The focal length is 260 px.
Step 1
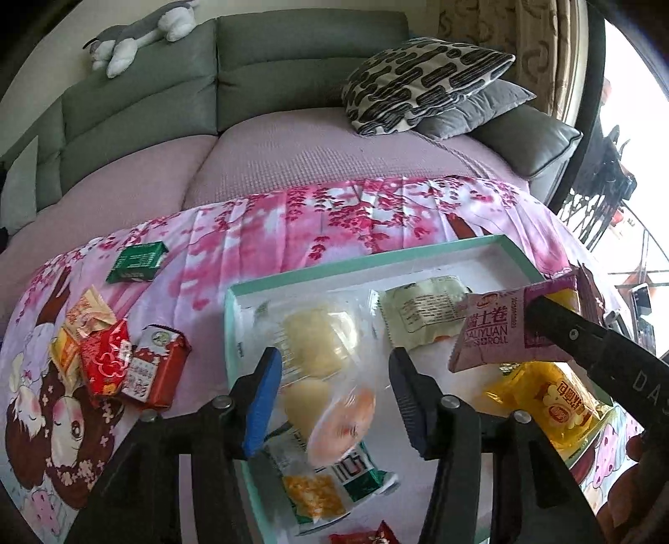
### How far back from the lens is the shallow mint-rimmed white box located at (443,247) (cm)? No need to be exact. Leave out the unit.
22

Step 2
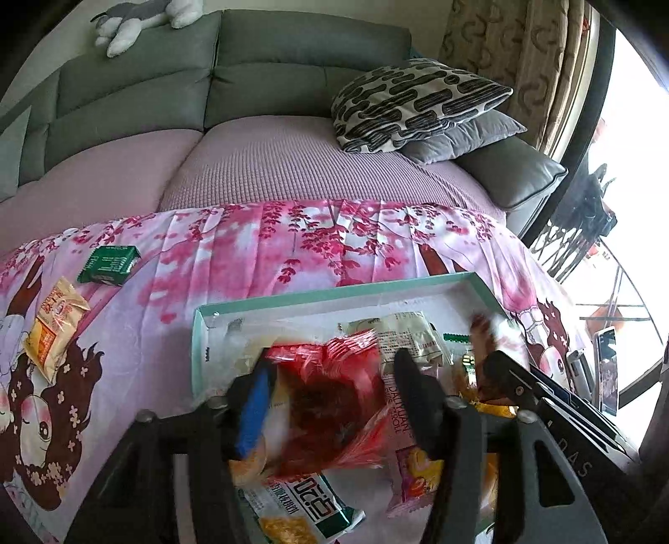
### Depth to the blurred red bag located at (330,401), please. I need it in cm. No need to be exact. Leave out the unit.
11

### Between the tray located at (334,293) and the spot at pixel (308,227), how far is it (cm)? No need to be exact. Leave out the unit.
12

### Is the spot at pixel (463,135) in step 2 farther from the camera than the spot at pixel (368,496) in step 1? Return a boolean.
true

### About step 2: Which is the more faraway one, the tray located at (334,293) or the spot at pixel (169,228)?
spot at pixel (169,228)

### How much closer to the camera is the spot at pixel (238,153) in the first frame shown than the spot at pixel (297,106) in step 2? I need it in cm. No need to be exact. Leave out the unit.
24

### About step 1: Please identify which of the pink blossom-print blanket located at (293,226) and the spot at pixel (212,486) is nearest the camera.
spot at pixel (212,486)

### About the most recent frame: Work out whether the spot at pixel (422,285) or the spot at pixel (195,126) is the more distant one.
spot at pixel (195,126)

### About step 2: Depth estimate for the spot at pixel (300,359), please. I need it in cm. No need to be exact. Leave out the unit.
12

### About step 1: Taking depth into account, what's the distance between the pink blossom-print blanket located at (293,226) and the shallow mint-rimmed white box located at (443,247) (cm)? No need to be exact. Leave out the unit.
16

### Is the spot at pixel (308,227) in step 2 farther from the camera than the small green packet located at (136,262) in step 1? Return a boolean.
true

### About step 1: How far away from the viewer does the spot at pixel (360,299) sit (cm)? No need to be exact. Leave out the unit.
21

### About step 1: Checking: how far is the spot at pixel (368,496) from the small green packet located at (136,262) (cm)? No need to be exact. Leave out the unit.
29

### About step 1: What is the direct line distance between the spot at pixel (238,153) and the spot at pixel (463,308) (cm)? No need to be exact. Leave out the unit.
48

